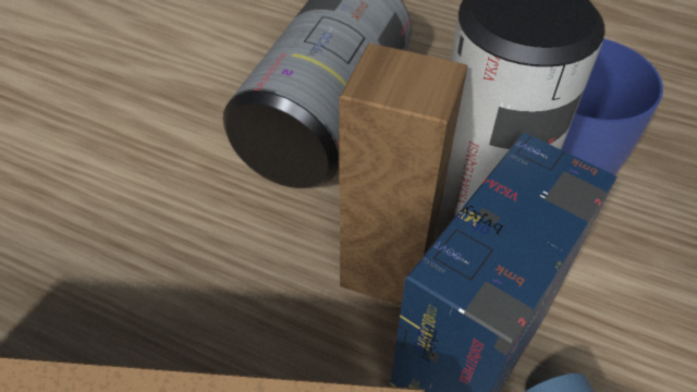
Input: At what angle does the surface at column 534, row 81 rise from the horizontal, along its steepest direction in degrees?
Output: approximately 90°
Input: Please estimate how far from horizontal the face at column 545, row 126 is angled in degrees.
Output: approximately 90°
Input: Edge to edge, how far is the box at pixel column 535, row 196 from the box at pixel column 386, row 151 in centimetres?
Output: approximately 1.6 cm
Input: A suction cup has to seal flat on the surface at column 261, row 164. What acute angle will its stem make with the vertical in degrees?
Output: approximately 90°
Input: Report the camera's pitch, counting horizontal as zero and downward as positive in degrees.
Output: approximately 51°
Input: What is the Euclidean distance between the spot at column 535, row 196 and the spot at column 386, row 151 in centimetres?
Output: approximately 5.4 cm
